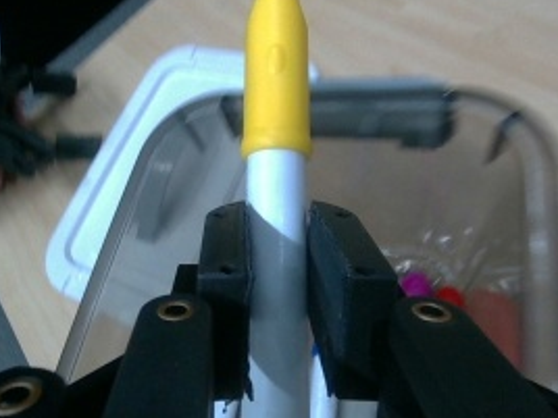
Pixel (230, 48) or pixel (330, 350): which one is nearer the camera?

Pixel (330, 350).

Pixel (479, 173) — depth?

0.19 meters.

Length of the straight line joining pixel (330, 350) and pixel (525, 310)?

0.09 meters.

